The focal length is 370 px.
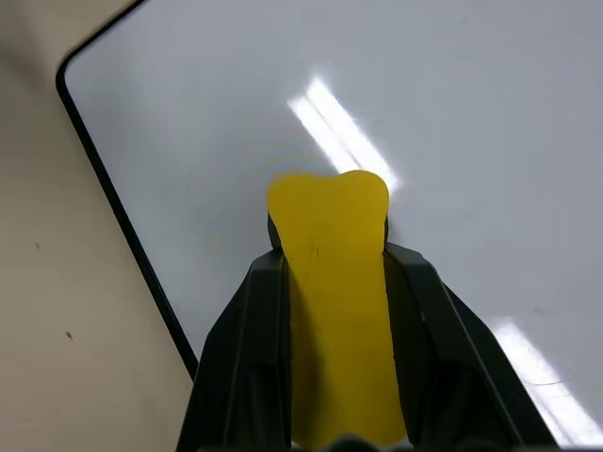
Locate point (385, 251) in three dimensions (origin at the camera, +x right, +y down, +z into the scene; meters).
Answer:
(0.022, 0.006, 0.091)

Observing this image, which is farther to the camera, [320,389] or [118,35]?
[118,35]

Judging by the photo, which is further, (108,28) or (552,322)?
(108,28)

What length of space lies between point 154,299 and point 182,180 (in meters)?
0.047

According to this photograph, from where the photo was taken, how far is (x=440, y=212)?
0.124m

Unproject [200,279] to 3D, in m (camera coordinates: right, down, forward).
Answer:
(-0.036, 0.020, 0.137)

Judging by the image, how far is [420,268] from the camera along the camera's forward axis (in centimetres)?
8.0

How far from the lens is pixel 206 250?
0.139 m

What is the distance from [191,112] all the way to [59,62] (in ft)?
0.258

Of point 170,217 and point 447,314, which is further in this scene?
point 170,217

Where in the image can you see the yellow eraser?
(332, 274)

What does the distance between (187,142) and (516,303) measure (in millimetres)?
130

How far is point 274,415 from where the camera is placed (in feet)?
0.211

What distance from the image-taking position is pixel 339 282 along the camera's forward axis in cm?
8.8

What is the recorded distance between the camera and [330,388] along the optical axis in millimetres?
80

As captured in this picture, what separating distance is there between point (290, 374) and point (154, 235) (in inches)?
3.56

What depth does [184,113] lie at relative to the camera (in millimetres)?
151

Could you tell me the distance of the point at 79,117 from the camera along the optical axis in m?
0.162
